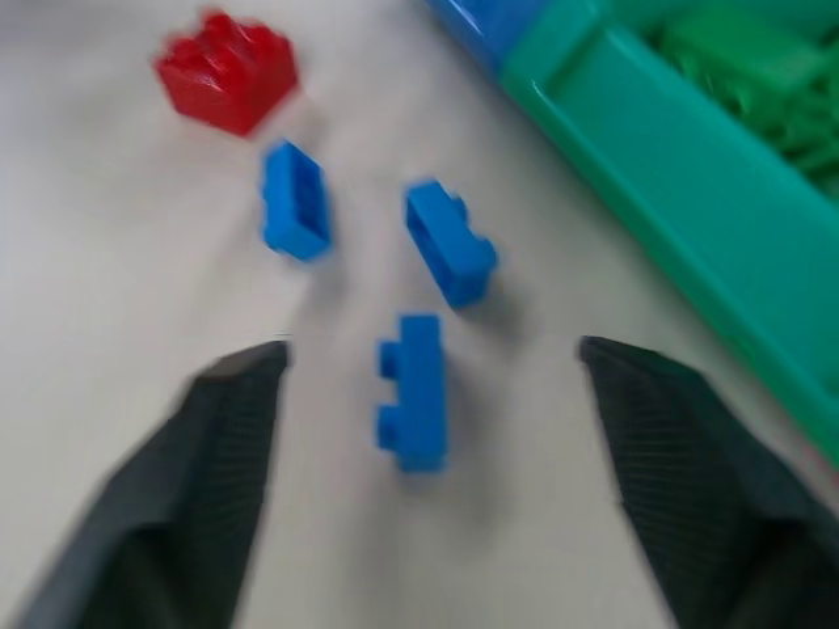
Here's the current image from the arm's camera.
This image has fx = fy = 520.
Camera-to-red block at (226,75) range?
Approximately 0.153 meters.

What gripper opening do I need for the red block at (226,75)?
Looks like 0.038 meters.

